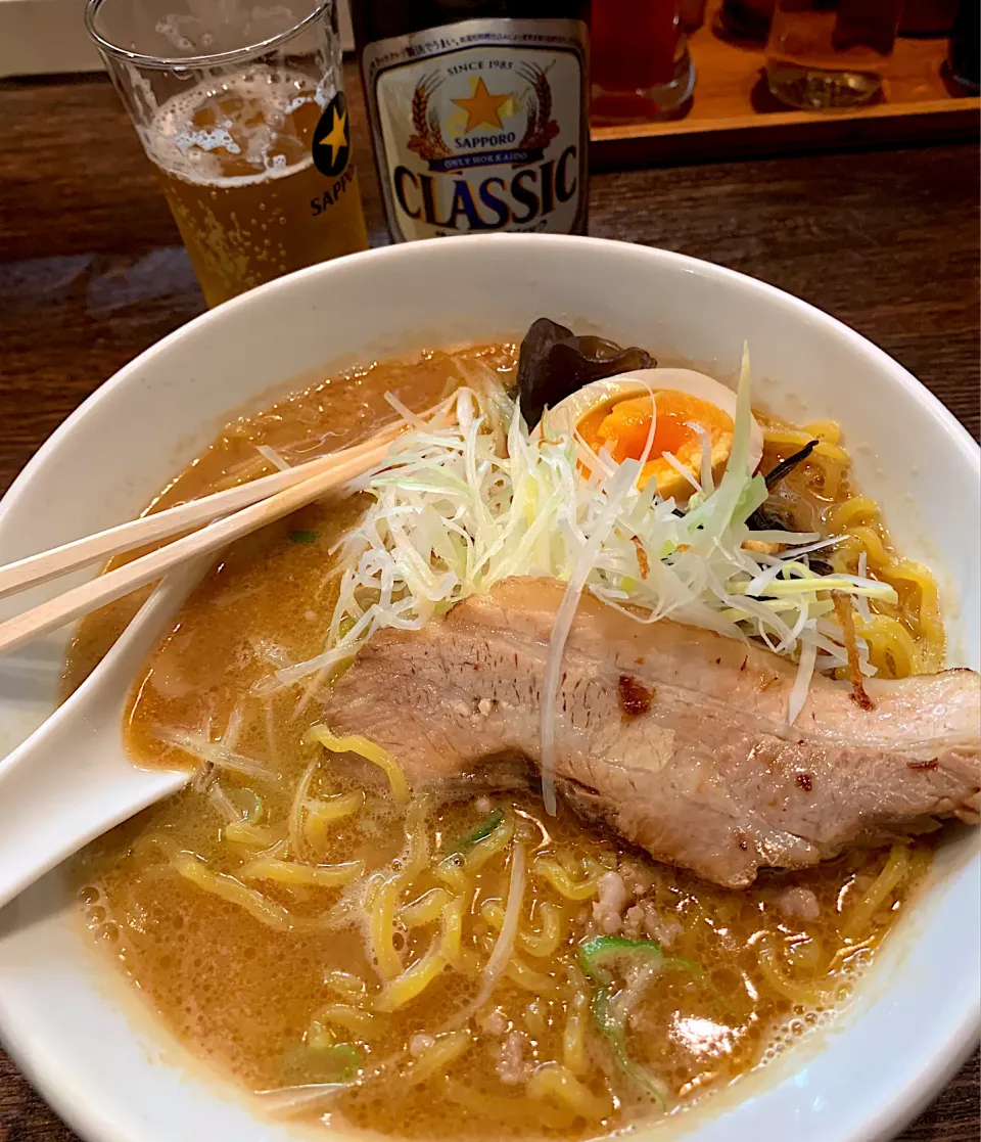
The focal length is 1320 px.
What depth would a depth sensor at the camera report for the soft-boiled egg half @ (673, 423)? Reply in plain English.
It's 31.7 cm away.
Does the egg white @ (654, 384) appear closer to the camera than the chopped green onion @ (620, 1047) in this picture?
No
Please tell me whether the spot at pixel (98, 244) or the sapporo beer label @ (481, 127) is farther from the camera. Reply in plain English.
The spot at pixel (98, 244) is the farther one.
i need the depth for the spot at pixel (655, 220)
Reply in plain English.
Its depth is about 42.7 cm.
